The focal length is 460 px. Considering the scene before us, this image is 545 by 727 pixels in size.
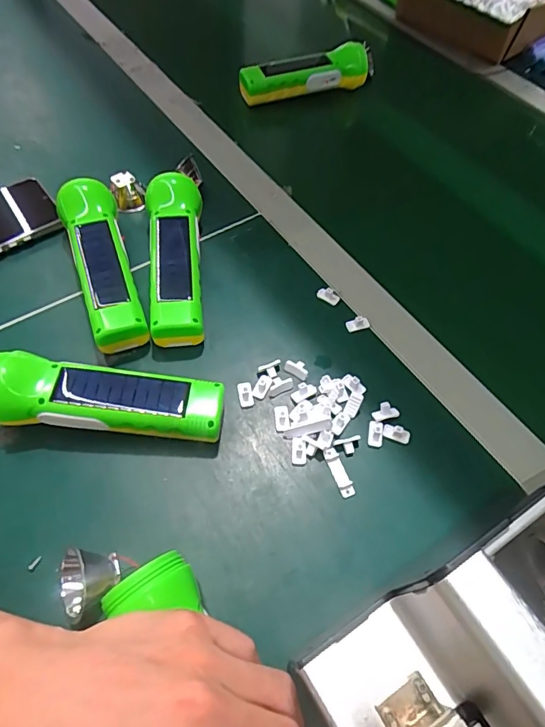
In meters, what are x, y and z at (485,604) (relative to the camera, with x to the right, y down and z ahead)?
(0.077, 0.087, 0.168)

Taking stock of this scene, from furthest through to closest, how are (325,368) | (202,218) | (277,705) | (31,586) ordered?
(202,218) → (325,368) → (31,586) → (277,705)

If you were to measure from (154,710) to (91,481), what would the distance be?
0.554 feet

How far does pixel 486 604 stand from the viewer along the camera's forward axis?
0.168m

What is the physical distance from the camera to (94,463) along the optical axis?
33.5 centimetres

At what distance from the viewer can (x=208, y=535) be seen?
0.314m

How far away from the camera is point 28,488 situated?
326 mm

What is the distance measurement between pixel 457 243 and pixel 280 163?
305mm

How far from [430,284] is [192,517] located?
1.980 feet

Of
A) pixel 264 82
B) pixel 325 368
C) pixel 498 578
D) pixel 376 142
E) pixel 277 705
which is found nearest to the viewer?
pixel 498 578

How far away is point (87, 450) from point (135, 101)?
1.921 ft

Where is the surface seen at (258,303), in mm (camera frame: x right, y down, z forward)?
(-12, -54, 422)

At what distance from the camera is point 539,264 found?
0.778 metres

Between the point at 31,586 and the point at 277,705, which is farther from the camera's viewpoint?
the point at 31,586

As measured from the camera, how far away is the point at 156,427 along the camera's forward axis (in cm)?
32.3

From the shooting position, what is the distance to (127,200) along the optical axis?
48.1 centimetres

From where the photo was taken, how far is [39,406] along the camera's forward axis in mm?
315

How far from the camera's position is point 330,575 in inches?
11.84

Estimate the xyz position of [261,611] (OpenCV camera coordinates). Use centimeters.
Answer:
(-0.7, 15.4, 28.8)

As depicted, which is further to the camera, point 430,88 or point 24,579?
point 430,88

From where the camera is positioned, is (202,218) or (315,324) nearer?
(315,324)

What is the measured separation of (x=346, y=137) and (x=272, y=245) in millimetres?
369

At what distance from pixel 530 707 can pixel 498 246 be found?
28.56 inches
